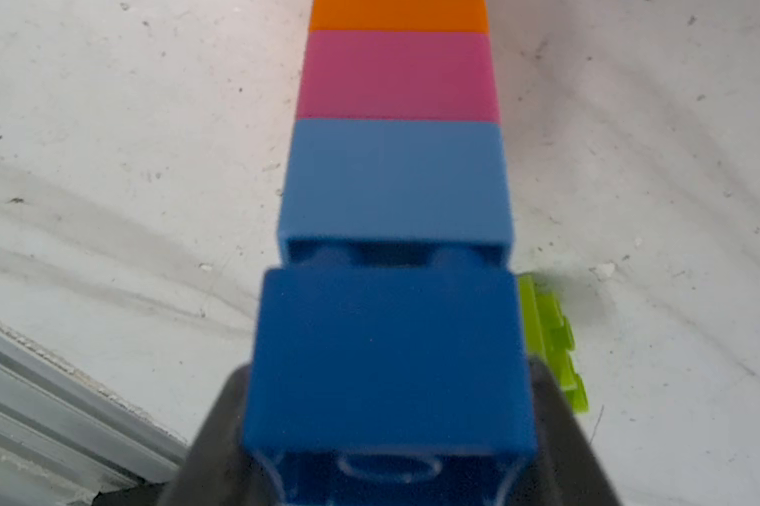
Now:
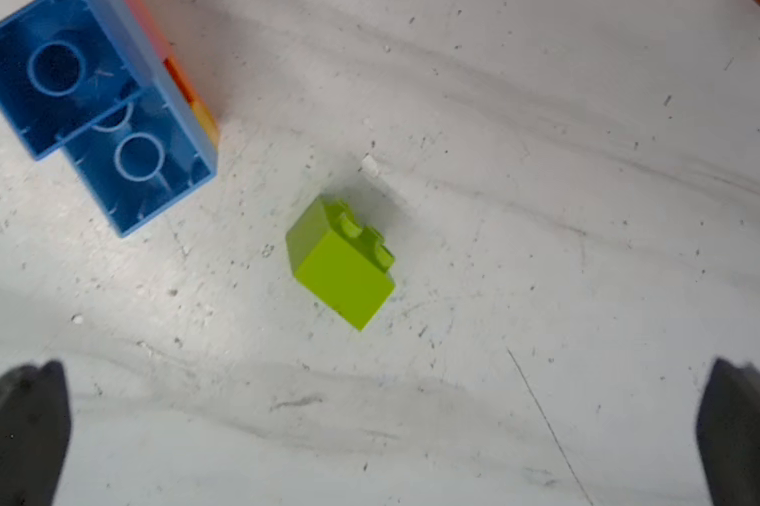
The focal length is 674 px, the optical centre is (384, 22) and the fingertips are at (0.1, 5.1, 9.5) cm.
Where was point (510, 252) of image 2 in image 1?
[677, 364]
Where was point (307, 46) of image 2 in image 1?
[638, 157]
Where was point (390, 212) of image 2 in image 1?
[590, 304]
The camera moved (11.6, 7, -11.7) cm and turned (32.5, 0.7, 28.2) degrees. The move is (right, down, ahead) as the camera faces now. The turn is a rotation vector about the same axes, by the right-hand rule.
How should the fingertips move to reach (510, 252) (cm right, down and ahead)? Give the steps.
In image 1: (677, 364)
Lens distortion: small
Corrected for the turn = (677, 364) rotated by (-32.5, -0.7, -28.2) degrees = (1147, 745)
Shift in x = 1147 - 510 = 637 px
Pixels from centre = 1147 - 384 = 763 px
Depth = (focal length * move right - pixels from centre * move ahead) / shift = (674 * 11.6 - 763 * (-11.7)) / 637 = (7818.4 - (-8927.1)) / 637 = 16745.5 / 637 = 26.3 cm
Right of the camera ≈ 5.0 cm
Down from the camera ≈ 8.4 cm
From the fingertips = (right, down, depth) - fingertips = (5.0, 8.4, 26.3) - (0.1, 5.1, 9.5) = (4.9, 3.3, 16.8) cm
If I closed now, would that point be between the fingertips? no
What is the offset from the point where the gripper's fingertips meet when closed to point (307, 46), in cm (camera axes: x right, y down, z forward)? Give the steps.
In image 1: (638, 157)
Lens distortion: small
Corrected for the turn = (638, 157) rotated by (-32.5, -0.7, -28.2) degrees = (845, 442)
Shift in x = 845 - 307 = 538 px
Pixels from centre = 845 - 384 = 461 px
Depth = (focal length * move right - pixels from centre * move ahead) / shift = (674 * 11.6 - 461 * (-11.7)) / 538 = (7818.4 - (-5393.7)) / 538 = 13212.1 / 538 = 24.6 cm
Right of the camera = (x - centre x) * depth / focal length = (307 - 384) * 24.6 / 674 = -2.8 cm
Down from the camera = (y - centre y) * depth / focal length = (46 - 22) * 24.6 / 674 = 0.9 cm
From the fingertips = (right, down, depth) - fingertips = (-2.8, 0.9, 24.6) - (0.1, 5.1, 9.5) = (-2.9, -4.2, 15.1) cm
If I closed now, would that point be between the fingertips? no
